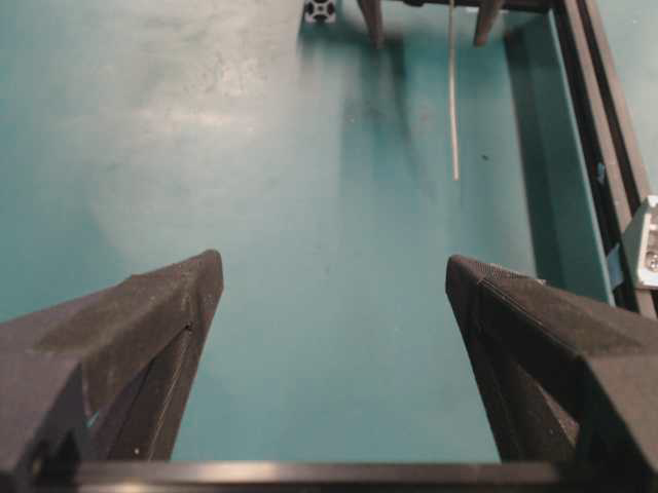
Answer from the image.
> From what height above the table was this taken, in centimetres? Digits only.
26.0
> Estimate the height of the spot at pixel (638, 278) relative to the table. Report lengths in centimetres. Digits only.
4.2
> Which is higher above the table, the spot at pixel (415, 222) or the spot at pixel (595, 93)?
spot at pixel (595, 93)
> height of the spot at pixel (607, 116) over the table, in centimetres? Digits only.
3.0
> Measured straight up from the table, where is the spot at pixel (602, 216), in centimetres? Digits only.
2.4
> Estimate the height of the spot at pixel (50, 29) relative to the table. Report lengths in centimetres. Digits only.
0.0
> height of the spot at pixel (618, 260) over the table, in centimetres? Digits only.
3.0
